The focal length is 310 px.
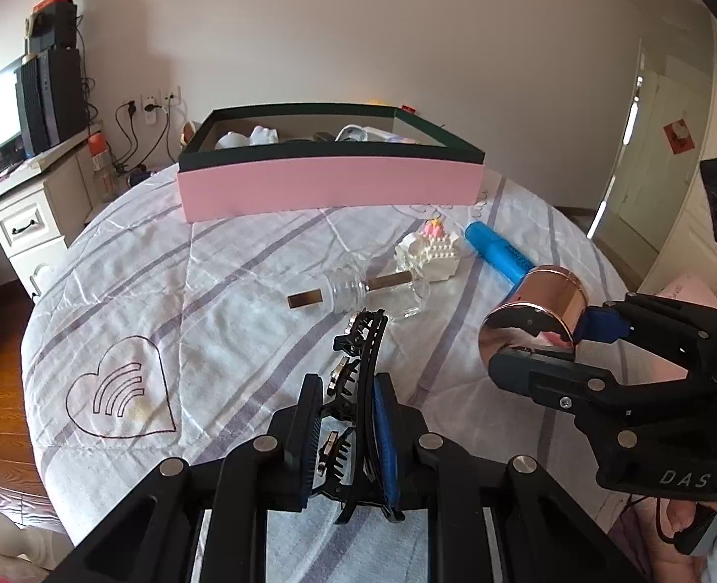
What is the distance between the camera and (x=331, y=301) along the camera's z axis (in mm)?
157

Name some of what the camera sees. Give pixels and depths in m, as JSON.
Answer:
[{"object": "pink box", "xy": [331, 193], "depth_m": 0.256}]

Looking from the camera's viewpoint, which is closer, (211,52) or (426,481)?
(426,481)

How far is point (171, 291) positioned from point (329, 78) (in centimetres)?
133.4

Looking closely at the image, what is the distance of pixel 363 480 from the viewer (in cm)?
9.2

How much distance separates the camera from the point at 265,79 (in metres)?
1.034

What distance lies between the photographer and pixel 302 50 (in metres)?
0.999

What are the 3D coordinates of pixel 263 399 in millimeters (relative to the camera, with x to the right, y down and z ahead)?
(-41, 46, 124)

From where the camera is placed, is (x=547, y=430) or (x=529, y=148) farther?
(x=529, y=148)

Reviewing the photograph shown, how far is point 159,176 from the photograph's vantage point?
30.3cm

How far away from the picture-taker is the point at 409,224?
252 millimetres

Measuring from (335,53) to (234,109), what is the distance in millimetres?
1033

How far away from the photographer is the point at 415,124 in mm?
386

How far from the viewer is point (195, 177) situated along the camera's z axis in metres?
0.209

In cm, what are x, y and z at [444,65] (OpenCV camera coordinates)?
(44.5, -113.5, 121.6)

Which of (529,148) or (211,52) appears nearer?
(211,52)

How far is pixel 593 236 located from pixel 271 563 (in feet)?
10.598

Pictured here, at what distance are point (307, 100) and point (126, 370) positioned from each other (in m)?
1.362
